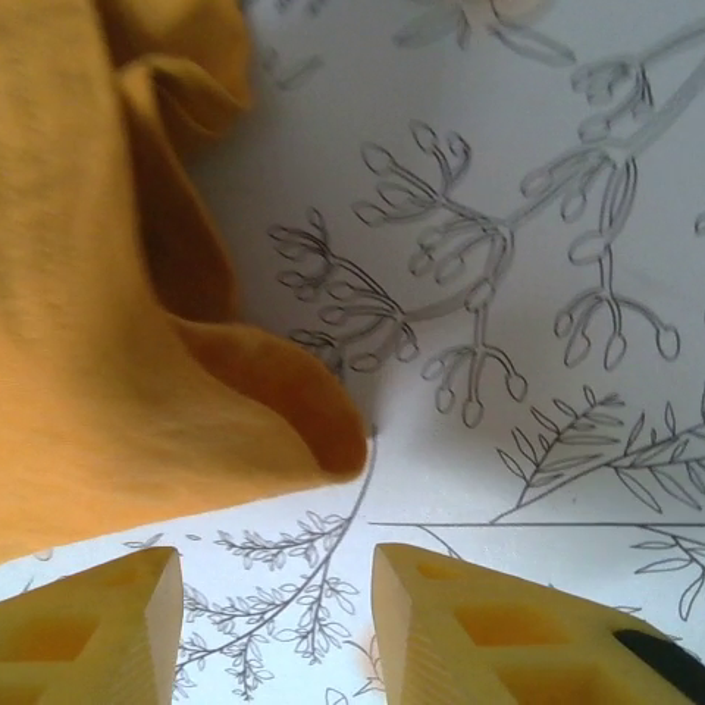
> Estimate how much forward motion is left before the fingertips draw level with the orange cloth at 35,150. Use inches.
1.3 inches
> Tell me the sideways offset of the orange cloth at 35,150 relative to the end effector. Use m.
Left by 0.041 meters
